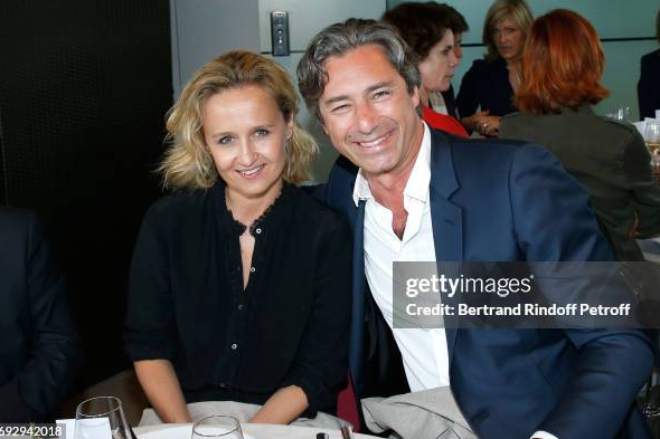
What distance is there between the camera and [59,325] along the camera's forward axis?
2132 mm

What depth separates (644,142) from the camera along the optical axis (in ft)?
10.9

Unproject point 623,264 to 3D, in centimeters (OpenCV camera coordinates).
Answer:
(74, 11, 209)

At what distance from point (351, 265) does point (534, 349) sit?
516 millimetres

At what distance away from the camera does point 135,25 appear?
399cm

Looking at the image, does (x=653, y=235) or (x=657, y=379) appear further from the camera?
(x=653, y=235)

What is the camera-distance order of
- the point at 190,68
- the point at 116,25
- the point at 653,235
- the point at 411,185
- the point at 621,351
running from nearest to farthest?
the point at 621,351
the point at 411,185
the point at 653,235
the point at 116,25
the point at 190,68

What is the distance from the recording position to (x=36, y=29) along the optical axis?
3317 mm

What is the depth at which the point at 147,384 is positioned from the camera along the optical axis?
2.06 metres

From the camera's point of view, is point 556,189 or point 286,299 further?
point 286,299

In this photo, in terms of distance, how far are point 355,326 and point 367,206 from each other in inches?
11.8

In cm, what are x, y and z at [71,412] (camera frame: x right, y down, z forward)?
(-111, 83, 354)

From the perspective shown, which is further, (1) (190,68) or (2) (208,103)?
(1) (190,68)

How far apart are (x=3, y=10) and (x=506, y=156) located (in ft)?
7.28

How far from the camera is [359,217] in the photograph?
6.59ft

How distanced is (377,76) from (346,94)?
0.28ft

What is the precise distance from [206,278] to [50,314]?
416mm

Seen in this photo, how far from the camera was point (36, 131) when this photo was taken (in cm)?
336

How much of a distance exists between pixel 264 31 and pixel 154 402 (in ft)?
10.4

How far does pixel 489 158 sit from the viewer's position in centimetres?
182

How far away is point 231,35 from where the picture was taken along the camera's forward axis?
475 centimetres

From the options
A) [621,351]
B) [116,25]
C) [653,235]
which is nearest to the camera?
[621,351]

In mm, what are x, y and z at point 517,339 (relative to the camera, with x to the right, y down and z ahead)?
(399, 255, 1757)
